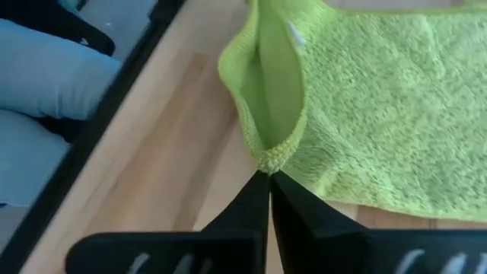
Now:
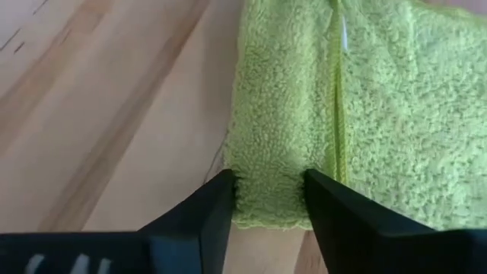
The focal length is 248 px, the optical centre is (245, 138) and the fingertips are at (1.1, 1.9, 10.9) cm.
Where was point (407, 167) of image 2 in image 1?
[448, 155]
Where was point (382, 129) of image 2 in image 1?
[418, 127]
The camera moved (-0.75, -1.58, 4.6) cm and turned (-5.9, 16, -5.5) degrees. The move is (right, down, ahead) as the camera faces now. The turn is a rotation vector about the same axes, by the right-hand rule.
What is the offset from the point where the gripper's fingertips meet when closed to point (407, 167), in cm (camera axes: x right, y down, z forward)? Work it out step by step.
Match in image 1: (448, 155)
Lens distortion: small
With the camera's turn undone = (448, 155) rotated by (5.9, -16, 5.5) degrees = (350, 142)
Shift in x = 350 - 407 = -57 px
Pixels from centre = 350 - 245 = 105 px
Depth = (focal length * move right - pixels from centre * move ahead) / shift = (248 * (-0.75) - 105 * 4.6) / (-57) = (-186 - 483) / (-57) = -669 / (-57) = 11.7 cm
Right of the camera = (x - centre x) * depth / focal length = (407 - 245) * 11.7 / 248 = 7.6 cm
Down from the camera = (y - centre y) * depth / focal length = (167 - 138) * 11.7 / 248 = 1.4 cm
From the fingertips = (right, down, depth) - fingertips = (7.6, 1.4, 11.7) - (1.1, 1.9, 10.9) = (6.5, -0.5, 0.8) cm
Between the fingers? no
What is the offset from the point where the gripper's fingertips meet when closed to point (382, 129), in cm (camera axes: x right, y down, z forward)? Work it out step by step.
Match in image 1: (418, 127)
Lens distortion: small
With the camera's turn undone = (418, 127) rotated by (5.9, -16, 5.5) degrees = (332, 116)
Shift in x = 332 - 382 = -50 px
Pixels from centre = 332 - 245 = 87 px
Depth = (focal length * move right - pixels from centre * move ahead) / shift = (248 * (-0.75) - 87 * 4.6) / (-50) = (-186 - 400.2) / (-50) = -586.2 / (-50) = 11.7 cm
Right of the camera = (x - centre x) * depth / focal length = (382 - 245) * 11.7 / 248 = 6.5 cm
Down from the camera = (y - centre y) * depth / focal length = (129 - 138) * 11.7 / 248 = -0.4 cm
From the fingertips = (right, down, depth) - fingertips = (6.5, -0.4, 11.7) - (1.1, 1.9, 10.9) = (5.4, -2.3, 0.8) cm
Between the fingers? no
